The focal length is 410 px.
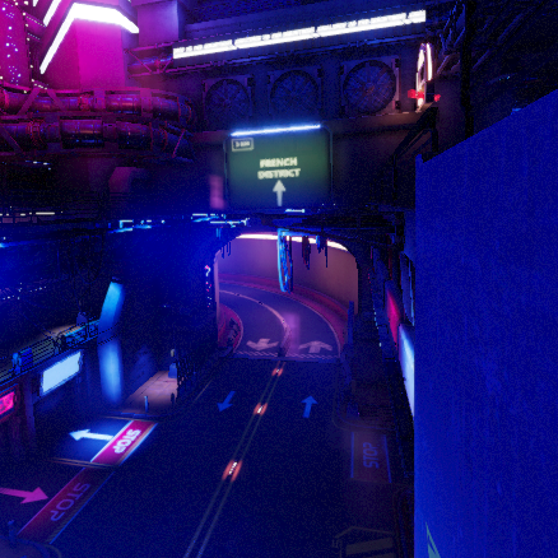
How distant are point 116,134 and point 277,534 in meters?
21.0

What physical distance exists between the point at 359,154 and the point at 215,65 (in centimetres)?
1280

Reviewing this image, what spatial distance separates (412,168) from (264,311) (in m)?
28.7

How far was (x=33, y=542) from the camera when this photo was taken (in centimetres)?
1676

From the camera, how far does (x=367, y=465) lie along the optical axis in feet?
71.2

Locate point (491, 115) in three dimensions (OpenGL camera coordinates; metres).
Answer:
(14.59, 11.46, -28.82)

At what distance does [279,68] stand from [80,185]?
706 inches

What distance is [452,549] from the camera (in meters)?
3.04

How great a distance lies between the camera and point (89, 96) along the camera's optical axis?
25.4m

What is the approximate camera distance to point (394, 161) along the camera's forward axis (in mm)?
9607

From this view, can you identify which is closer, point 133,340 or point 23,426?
point 23,426

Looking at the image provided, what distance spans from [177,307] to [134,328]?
416cm

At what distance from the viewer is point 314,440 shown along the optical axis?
23.9 meters

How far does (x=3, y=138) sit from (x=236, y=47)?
17.0m

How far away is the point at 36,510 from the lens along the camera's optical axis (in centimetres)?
1849

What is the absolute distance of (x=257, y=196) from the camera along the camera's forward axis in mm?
29070

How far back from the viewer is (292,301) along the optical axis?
56547 mm

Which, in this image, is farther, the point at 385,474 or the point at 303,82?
the point at 303,82

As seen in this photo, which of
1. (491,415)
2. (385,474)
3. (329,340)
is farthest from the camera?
(329,340)

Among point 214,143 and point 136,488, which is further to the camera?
point 214,143

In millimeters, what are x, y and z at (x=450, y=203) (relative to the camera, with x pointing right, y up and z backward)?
(1138, 520, -2806)

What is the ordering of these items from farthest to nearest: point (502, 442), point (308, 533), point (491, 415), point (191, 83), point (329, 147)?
1. point (191, 83)
2. point (329, 147)
3. point (308, 533)
4. point (491, 415)
5. point (502, 442)

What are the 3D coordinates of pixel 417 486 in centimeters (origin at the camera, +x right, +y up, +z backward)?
(151, -227, -481)
